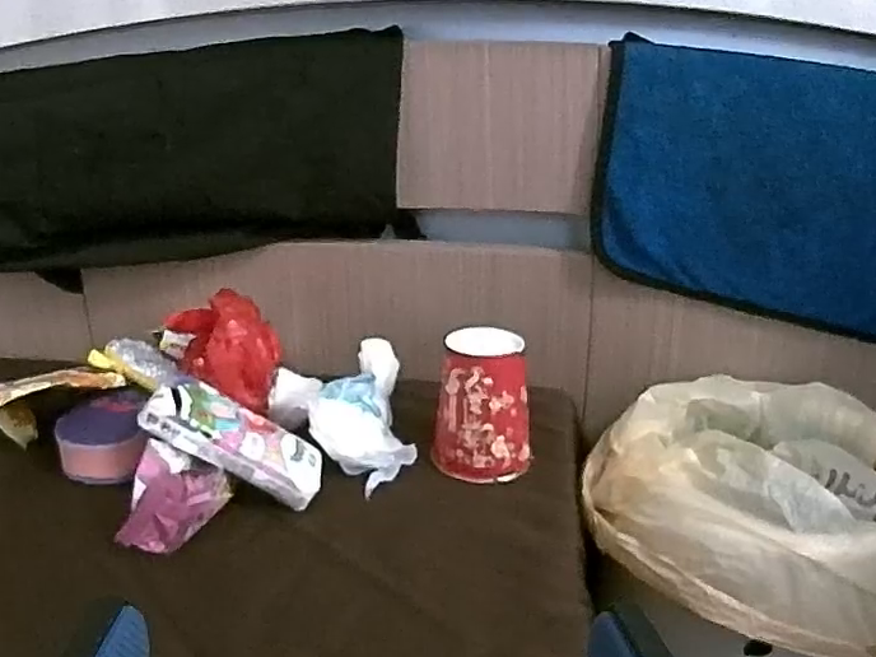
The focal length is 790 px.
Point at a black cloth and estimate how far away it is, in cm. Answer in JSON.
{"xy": [108, 154], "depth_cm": 58.4}
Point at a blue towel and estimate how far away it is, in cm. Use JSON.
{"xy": [821, 192], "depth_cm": 49.1}
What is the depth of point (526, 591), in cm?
39.2
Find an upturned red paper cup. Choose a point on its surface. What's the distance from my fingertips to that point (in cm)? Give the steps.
Where the fingertips would meet: pixel (362, 605), depth ≈ 13.1 cm
Upturned red paper cup: pixel (480, 406), depth ≈ 47.6 cm
Forward = object depth - fingertip depth = 47.6 - 13.1 = 34.5 cm
Right of the fingertips ≈ 7.1 cm
Down from the fingertips ≈ -3.1 cm
Straight-line distance = √(forward² + right² + down²) = √(34.5² + 7.1² + (-3.1)²) = 35.4 cm
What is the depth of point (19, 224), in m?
0.625
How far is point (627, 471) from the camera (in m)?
0.448
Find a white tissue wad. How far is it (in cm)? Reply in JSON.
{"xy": [363, 422], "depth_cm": 51.4}
